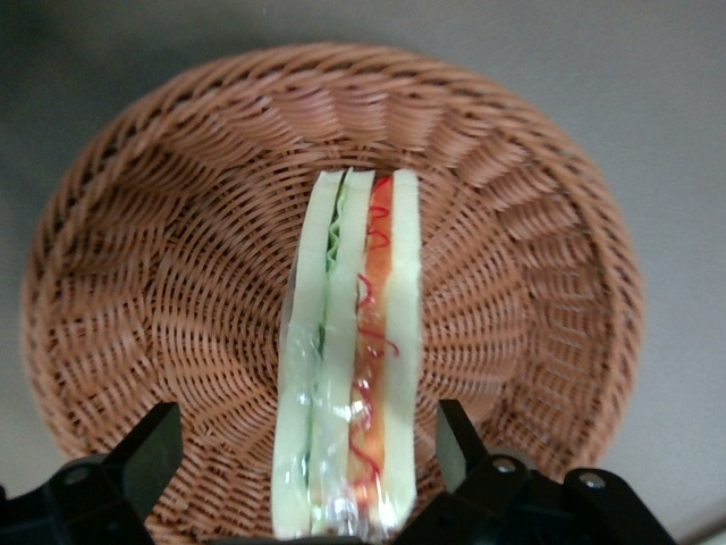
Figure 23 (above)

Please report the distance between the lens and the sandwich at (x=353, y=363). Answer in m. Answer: 0.161
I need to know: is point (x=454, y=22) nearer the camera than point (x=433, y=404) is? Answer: Yes.
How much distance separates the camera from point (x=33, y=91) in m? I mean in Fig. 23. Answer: 0.212
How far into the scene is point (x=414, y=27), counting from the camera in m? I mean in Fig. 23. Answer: 0.212
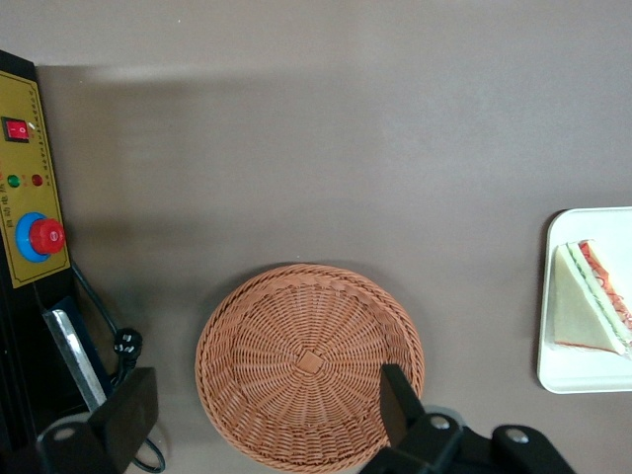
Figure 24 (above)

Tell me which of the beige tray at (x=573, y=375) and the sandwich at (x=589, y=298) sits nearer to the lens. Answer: sandwich
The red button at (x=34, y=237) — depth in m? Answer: 0.428
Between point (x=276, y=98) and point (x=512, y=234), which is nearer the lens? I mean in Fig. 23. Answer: point (x=276, y=98)
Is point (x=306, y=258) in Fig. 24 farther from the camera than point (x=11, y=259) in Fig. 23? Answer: Yes.
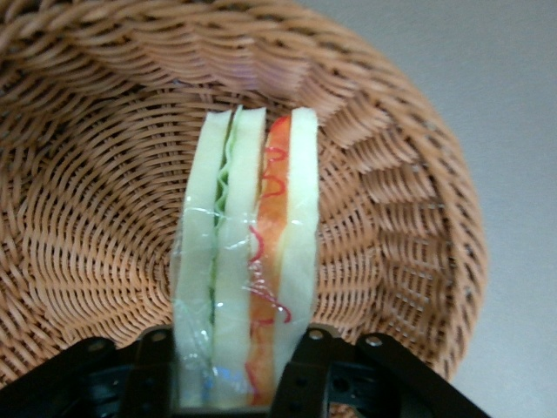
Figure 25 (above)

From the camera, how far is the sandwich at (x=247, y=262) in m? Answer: 0.106
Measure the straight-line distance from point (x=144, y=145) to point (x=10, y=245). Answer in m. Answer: 0.101
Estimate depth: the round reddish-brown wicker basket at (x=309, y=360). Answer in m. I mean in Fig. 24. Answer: 0.533
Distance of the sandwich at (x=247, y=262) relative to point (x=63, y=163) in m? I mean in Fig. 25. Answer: 0.136
